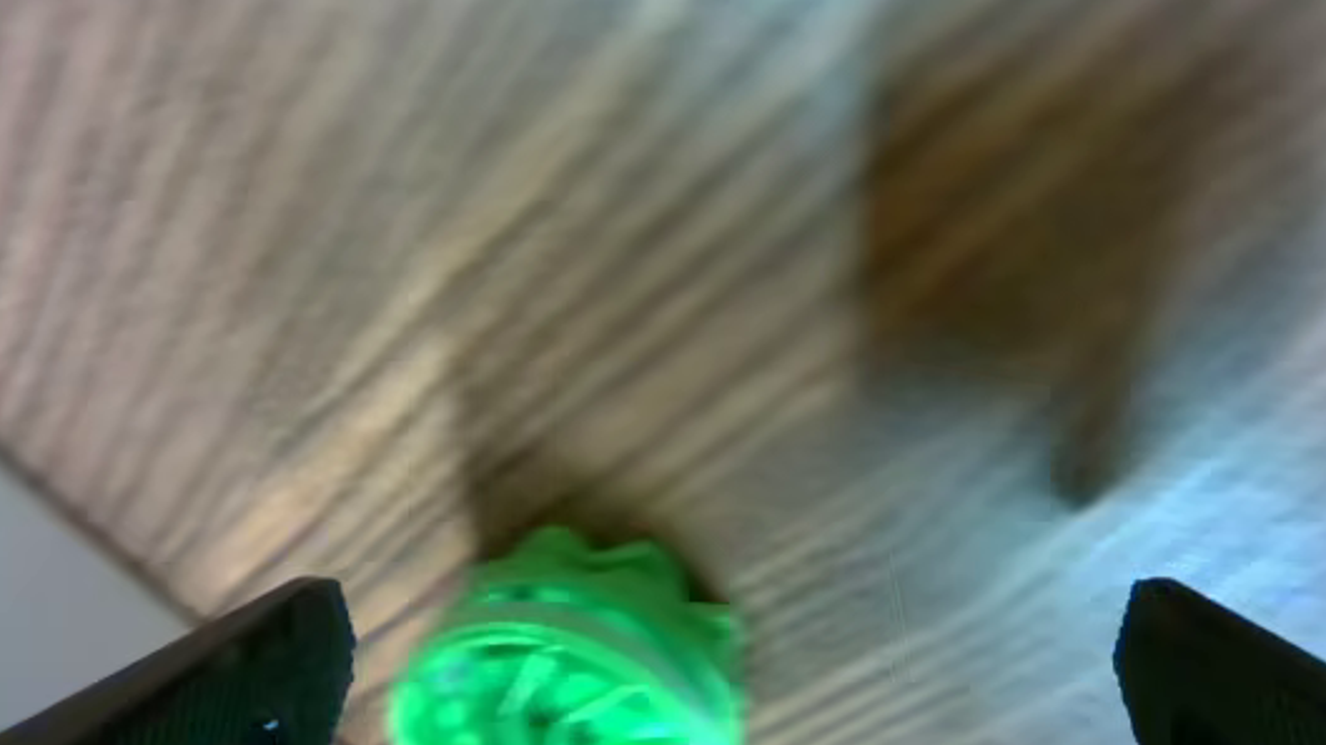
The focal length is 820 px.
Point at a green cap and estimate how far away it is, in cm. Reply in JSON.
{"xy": [570, 683], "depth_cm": 10.9}
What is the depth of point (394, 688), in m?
0.151
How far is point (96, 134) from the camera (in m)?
0.123
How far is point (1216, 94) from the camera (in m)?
0.092
